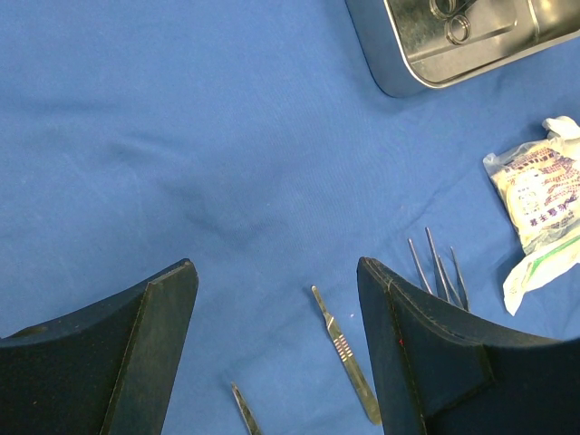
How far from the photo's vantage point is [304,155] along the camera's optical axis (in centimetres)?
26.2

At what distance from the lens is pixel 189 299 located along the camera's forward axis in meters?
0.14

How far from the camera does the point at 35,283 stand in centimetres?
19.6

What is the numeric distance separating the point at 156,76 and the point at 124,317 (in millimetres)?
186

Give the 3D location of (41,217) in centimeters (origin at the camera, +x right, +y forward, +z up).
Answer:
(-14.2, 19.8, 0.3)

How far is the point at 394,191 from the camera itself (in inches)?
11.45

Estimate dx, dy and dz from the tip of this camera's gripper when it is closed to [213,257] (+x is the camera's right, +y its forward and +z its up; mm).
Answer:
(-46, 85, -5)

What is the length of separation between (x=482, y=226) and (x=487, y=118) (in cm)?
10.4

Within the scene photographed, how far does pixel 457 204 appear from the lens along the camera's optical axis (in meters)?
0.32

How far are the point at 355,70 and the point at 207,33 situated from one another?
0.380 feet

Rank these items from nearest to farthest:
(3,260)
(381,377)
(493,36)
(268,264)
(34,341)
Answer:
(34,341) → (381,377) → (3,260) → (268,264) → (493,36)

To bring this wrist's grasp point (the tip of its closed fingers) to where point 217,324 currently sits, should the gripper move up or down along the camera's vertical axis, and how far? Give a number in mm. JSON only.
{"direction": "down", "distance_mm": 49}

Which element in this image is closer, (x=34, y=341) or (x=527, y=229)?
(x=34, y=341)

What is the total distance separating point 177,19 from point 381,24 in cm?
14.1

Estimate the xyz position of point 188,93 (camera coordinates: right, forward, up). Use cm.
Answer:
(-6.8, 23.1, 8.4)

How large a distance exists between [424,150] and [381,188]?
5.7cm

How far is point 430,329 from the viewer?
0.07m

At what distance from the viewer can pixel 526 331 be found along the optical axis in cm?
35.3

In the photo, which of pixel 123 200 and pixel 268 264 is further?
pixel 268 264

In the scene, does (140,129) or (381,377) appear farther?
(140,129)

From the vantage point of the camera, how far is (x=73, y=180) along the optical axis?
0.672ft

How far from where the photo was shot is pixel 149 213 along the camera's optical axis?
8.68 inches

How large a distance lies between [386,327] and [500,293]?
0.950ft

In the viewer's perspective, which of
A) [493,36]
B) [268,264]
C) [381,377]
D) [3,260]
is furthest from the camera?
[493,36]

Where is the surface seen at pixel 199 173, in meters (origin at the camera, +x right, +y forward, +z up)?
(-0.061, 0.233, 0.032)

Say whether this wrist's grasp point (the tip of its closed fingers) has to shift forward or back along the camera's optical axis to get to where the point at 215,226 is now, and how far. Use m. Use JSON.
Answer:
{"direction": "forward", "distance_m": 0.086}

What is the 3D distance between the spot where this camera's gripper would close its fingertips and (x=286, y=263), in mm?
105
